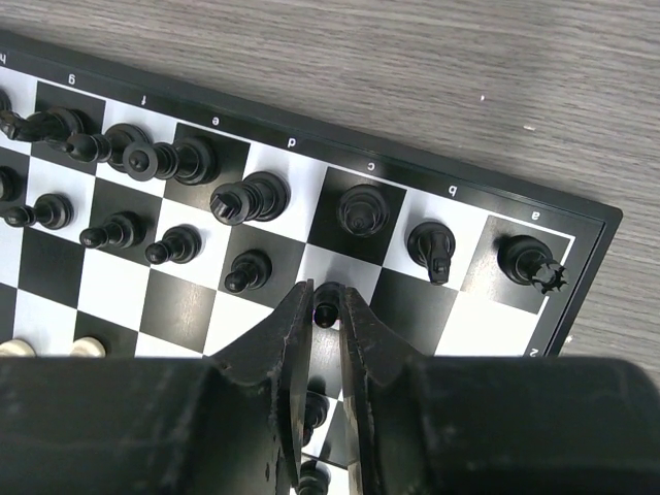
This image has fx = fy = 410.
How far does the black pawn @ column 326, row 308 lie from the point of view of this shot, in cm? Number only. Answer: 15
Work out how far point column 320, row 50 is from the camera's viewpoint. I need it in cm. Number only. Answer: 16
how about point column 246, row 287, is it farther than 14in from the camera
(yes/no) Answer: no
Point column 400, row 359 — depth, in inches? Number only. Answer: 3
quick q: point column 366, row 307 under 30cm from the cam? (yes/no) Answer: yes
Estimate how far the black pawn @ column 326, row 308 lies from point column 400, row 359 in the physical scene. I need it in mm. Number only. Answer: 70
